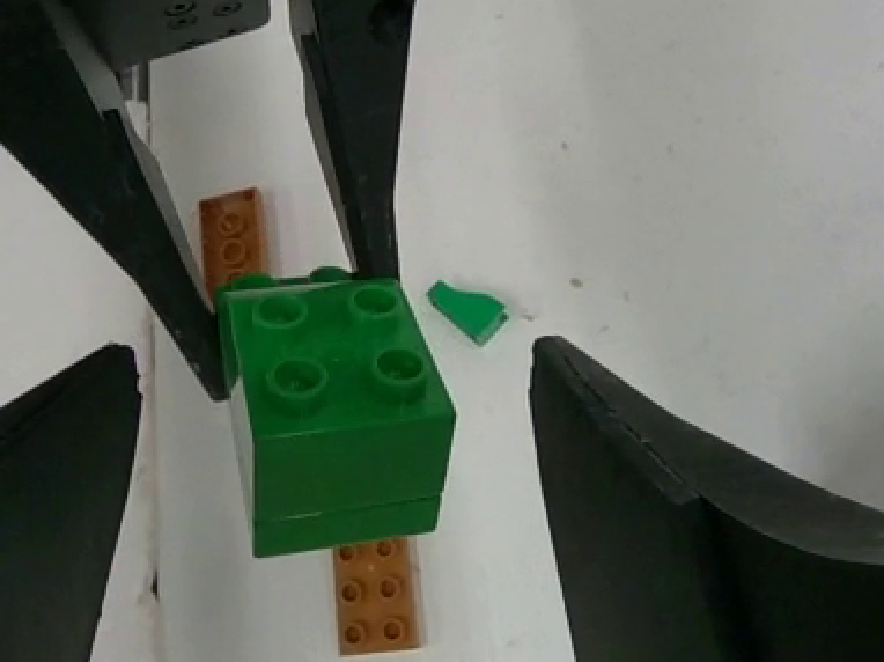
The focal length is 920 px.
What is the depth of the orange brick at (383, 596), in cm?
37.7
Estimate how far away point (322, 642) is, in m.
0.38
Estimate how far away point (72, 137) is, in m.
0.15
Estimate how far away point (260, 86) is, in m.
0.50
